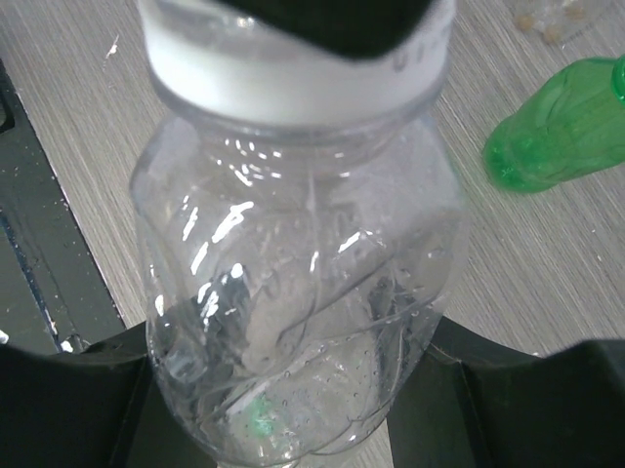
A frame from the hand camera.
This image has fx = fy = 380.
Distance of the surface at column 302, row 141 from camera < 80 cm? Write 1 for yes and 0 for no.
1
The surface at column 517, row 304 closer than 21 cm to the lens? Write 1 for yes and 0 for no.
0
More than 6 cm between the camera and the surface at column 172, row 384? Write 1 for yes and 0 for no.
1
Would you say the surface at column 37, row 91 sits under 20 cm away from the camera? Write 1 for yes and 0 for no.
0
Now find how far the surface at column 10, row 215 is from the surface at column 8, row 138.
7.2 cm
